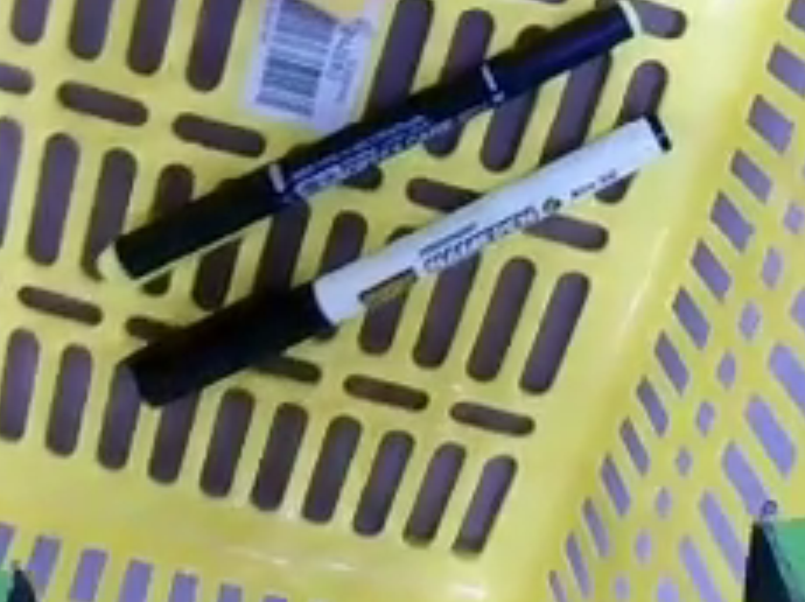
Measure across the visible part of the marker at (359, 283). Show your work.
True span ≈ 13.6 cm
Edge pixels: (137, 385), (665, 143)
Span in pixels = √((665 − 137)² + (385 − 143)²) = 581 px
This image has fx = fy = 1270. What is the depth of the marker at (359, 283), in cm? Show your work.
Depth = focal length × true span ÷ span in pixels = 1270 × 13.6 ÷ 581 = 29.7 cm
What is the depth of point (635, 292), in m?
0.298
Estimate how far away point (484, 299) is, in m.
0.300
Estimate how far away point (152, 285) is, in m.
0.303
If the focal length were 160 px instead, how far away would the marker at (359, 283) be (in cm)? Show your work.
Depth = focal length × true span ÷ span in pixels = 160 × 13.6 ÷ 581 = 3.7 cm
